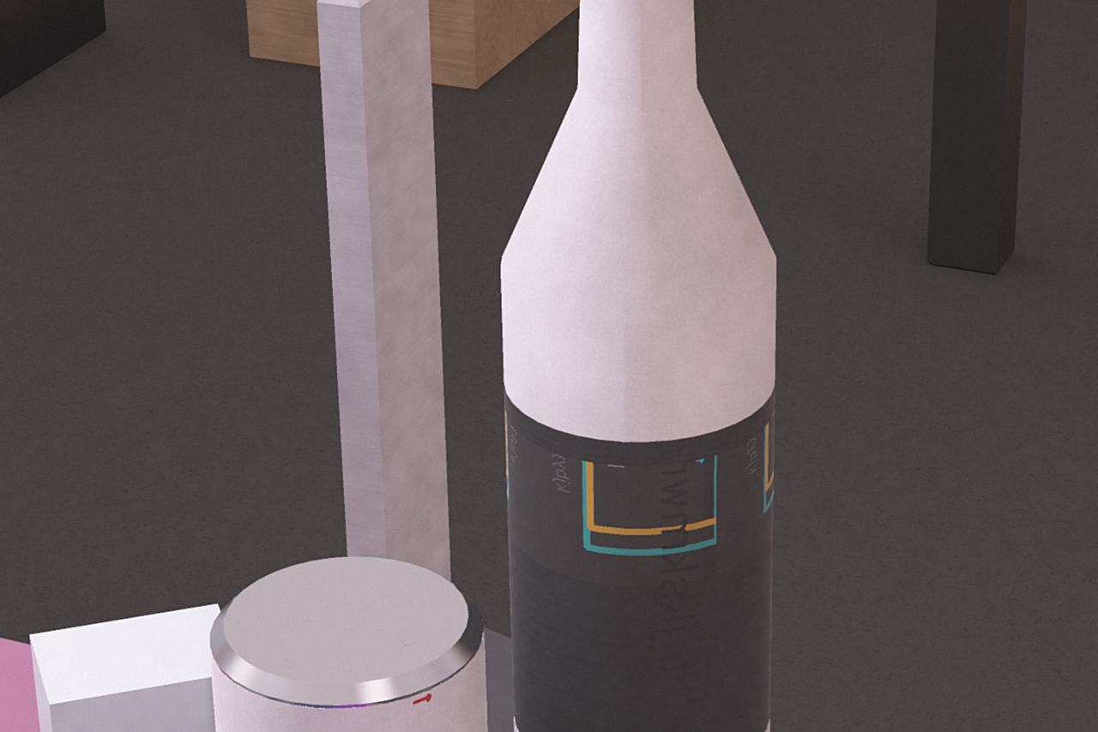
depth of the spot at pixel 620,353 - 0.832m
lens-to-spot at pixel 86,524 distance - 2.872m
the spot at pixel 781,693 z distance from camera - 2.593m
